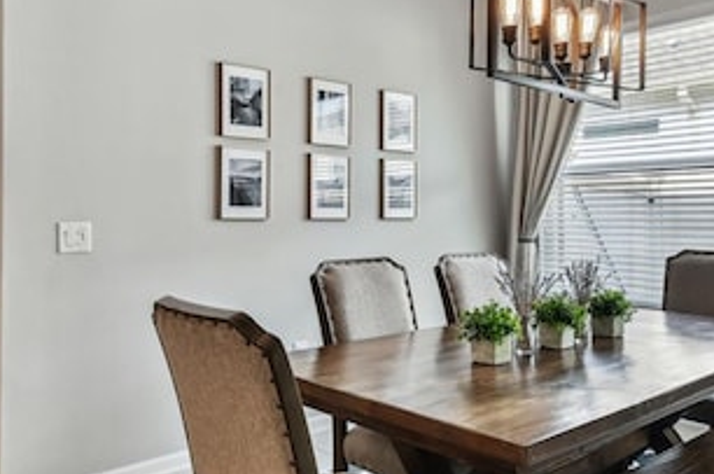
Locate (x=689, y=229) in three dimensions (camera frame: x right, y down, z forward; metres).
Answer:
(1.86, -0.05, 3.88)

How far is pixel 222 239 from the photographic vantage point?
325cm

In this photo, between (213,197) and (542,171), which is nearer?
(213,197)

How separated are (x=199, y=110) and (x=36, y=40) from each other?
2.45ft

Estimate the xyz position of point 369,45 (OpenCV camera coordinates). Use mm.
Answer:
(71, -1096, 3867)

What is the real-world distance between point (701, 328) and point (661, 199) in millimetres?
1493

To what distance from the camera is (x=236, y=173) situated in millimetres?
3253

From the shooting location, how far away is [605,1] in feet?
7.39

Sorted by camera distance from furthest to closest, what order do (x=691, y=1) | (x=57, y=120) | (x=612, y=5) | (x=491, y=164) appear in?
(x=491, y=164) > (x=691, y=1) > (x=57, y=120) > (x=612, y=5)

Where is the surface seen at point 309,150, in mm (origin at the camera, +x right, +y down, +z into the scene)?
(-252, -458, 3571)

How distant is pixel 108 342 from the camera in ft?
9.50

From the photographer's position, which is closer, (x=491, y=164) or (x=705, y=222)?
(x=705, y=222)

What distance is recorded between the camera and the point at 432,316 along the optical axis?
14.1 ft

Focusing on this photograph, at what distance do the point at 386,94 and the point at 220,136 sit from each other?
1.16 m

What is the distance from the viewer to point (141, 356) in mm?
3010

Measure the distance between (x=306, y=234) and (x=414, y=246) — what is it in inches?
32.4

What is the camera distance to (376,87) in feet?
12.8

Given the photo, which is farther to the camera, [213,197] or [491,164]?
[491,164]

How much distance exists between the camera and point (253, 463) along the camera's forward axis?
1377mm

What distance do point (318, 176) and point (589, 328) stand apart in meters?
1.66

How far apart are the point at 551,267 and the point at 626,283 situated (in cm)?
54

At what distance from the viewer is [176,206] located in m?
3.07

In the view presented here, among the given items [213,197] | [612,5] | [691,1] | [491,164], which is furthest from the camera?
[491,164]
